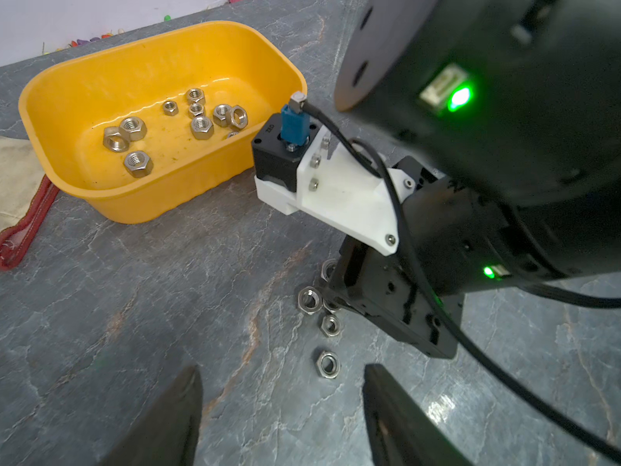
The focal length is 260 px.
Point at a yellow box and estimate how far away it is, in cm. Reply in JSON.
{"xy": [111, 84], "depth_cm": 28.3}
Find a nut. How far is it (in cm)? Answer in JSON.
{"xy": [202, 127], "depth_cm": 31.3}
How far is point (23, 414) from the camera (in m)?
0.18
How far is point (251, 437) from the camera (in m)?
0.19
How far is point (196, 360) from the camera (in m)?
0.21
